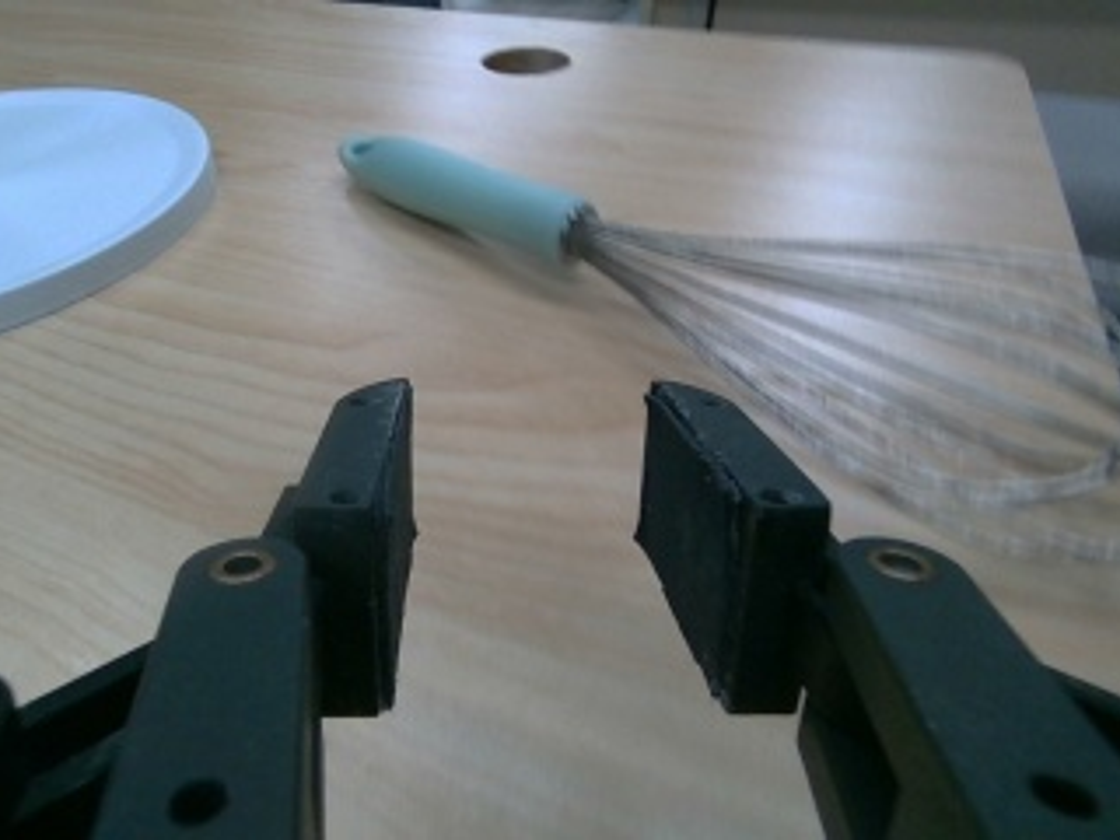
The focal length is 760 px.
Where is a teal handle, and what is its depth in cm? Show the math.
Location: (453, 190)
Opposite edges: (449, 225), (470, 162)
Apparent span = sqrt((470 - 449)**2 + (225 - 162)**2) = 66 px
Actual span ~ 2.2 cm
Depth = focal length * actual span / apparent span = 760 * 2.2 / 66 = 25.3 cm
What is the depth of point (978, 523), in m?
0.17
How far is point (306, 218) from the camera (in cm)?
29.0
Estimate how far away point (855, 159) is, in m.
0.32
